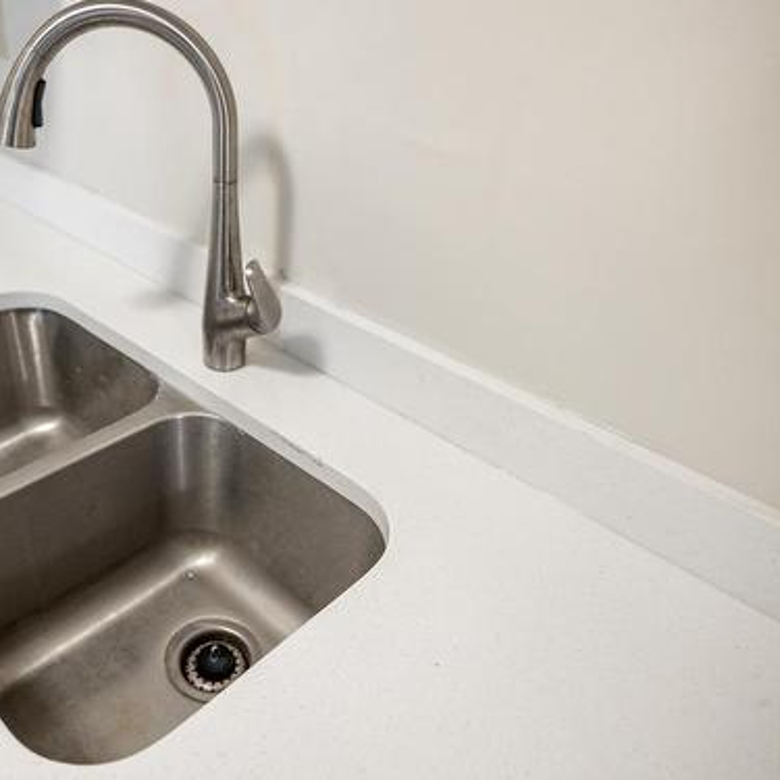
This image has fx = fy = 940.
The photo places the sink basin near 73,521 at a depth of 1060 mm.
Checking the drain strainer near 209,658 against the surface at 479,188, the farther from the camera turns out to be the drain strainer near 209,658.
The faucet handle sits 1047 mm from the camera.
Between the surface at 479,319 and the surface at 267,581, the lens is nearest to the surface at 479,319.
